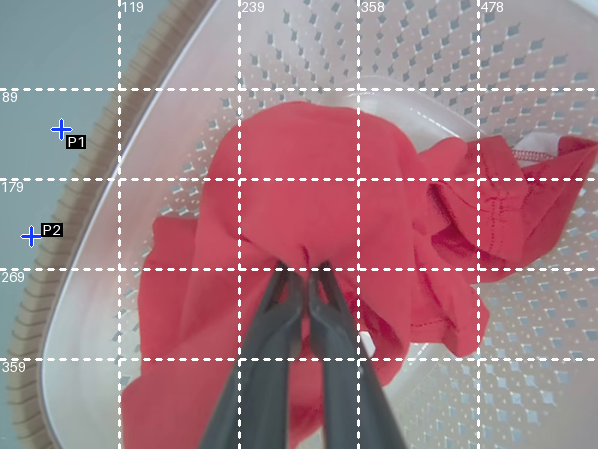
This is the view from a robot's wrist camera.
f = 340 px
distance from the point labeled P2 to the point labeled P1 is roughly 10.5 cm
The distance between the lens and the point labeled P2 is 31.7 cm.
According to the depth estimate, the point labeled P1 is 31.3 cm from the camera.
